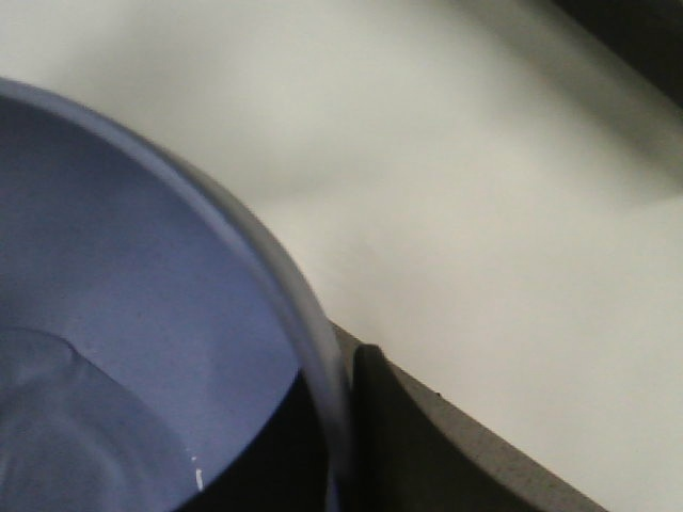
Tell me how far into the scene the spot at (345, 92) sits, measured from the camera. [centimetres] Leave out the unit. 30.6
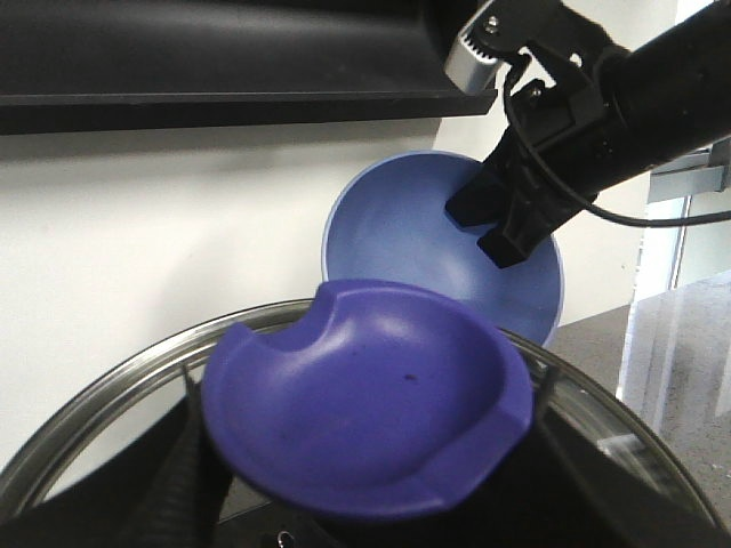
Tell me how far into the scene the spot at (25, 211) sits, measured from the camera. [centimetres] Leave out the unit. 40.7
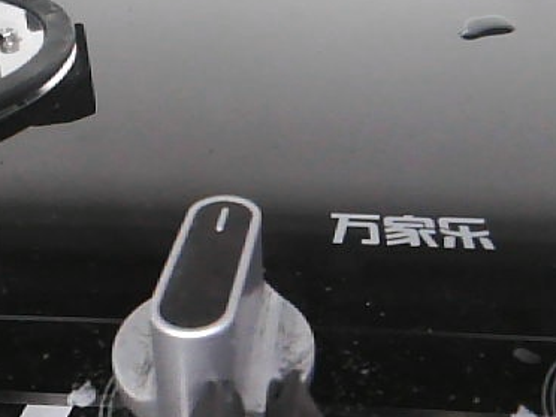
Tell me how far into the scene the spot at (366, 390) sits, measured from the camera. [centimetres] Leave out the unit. 16.7
